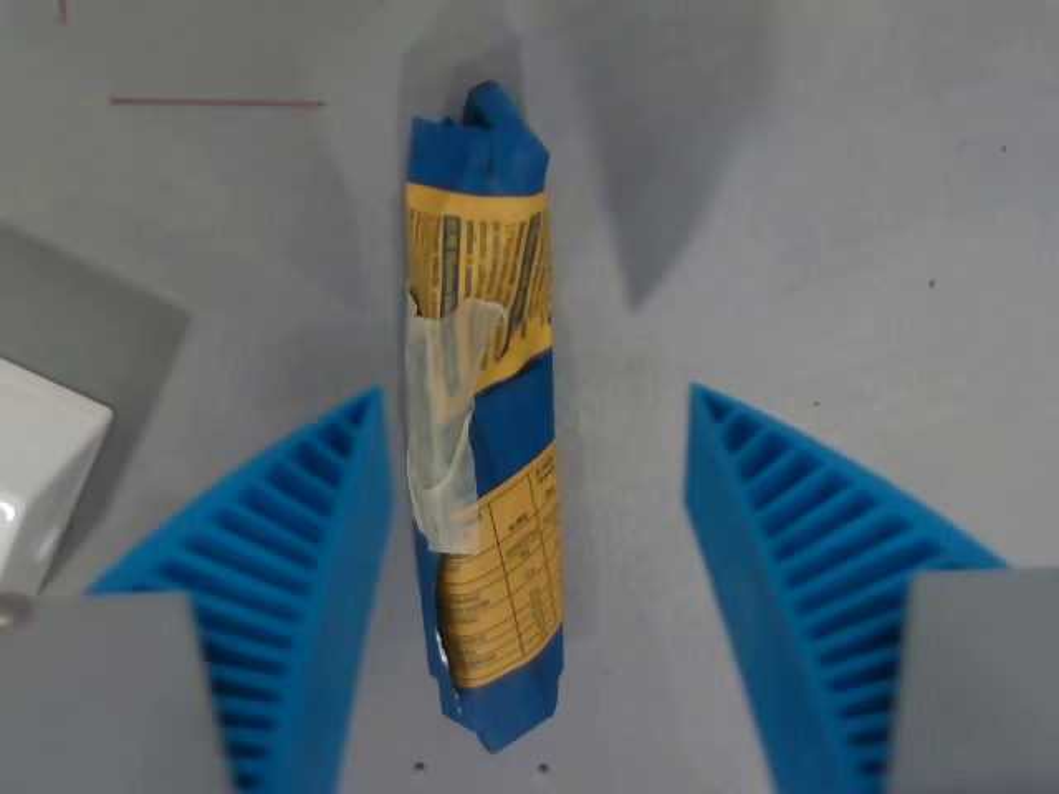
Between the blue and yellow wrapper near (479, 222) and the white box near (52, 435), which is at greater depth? The white box
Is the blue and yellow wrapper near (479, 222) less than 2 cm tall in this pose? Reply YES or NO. NO
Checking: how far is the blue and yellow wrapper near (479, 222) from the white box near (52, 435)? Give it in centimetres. Approximately 11.0 cm
